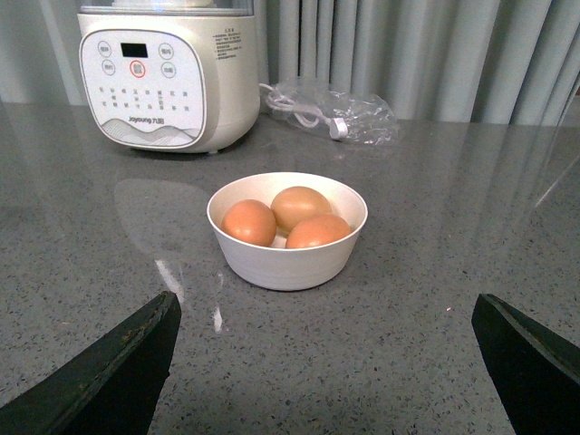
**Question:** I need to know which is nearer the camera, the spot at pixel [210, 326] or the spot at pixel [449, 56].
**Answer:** spot at pixel [210, 326]

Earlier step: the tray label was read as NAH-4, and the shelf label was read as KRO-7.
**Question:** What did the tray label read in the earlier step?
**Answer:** NAH-4

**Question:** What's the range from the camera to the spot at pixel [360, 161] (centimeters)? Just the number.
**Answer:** 48.3

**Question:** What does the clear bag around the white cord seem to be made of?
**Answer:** It seems to be made of thin, see-through plastic.

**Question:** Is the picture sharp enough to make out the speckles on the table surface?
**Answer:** Yes, the image is fairly sharp and the speckles on the surface are easy to see.

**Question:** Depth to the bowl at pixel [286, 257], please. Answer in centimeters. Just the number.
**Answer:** 22.7

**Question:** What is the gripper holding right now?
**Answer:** Nothing, it is empty.

